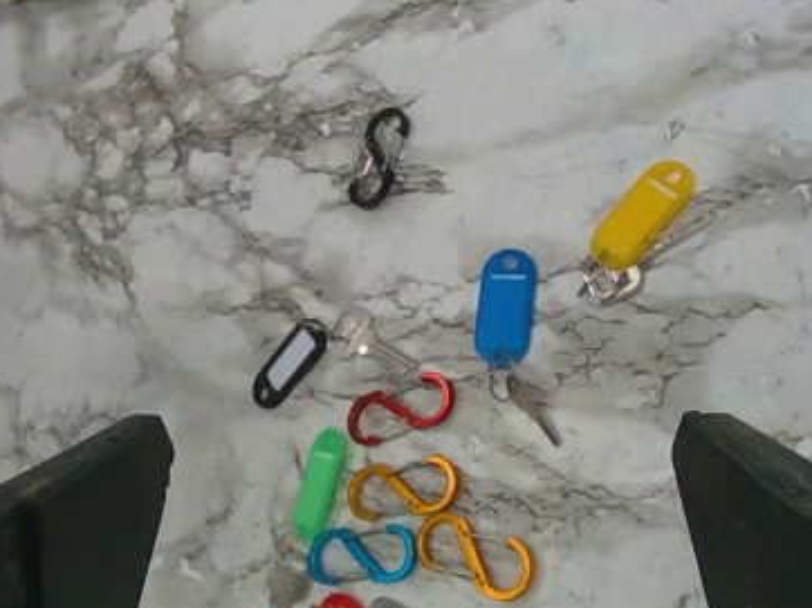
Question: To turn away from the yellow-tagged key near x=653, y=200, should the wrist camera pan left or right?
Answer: left

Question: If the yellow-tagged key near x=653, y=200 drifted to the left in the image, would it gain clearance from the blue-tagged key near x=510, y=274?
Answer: no

